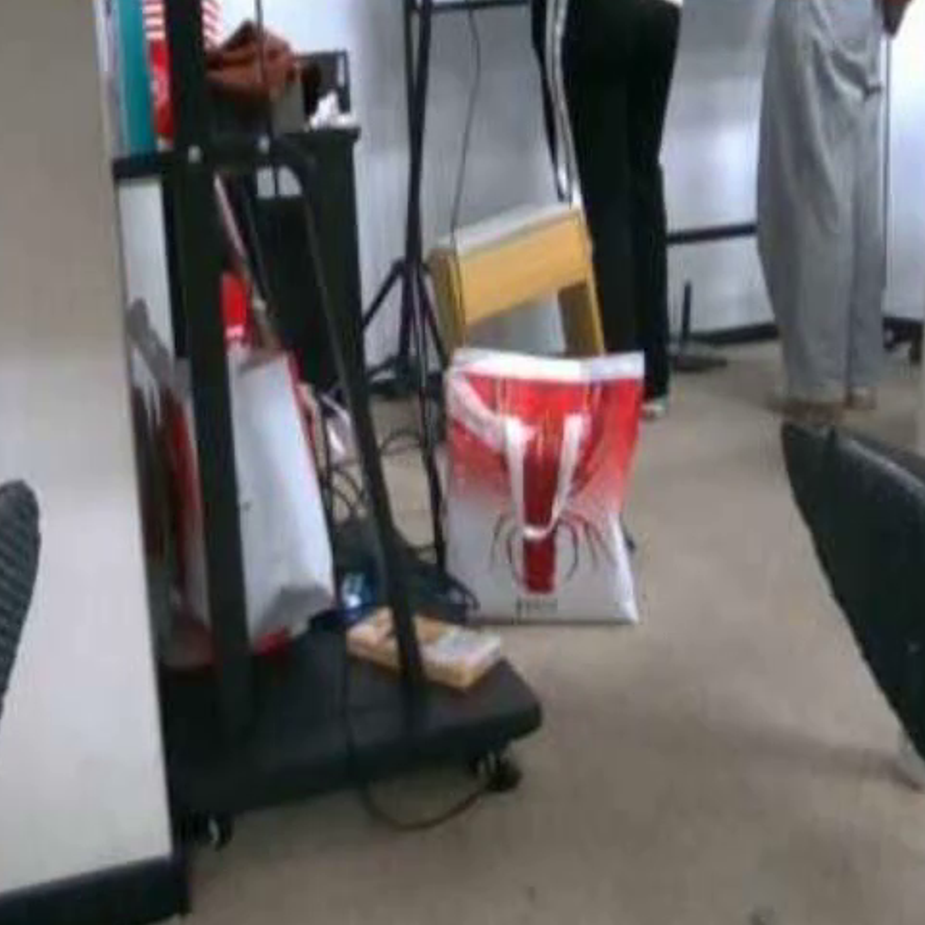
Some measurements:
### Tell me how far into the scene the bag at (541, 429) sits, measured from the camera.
Roughly 137.6 centimetres.

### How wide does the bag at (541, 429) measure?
About 25.4 centimetres across.

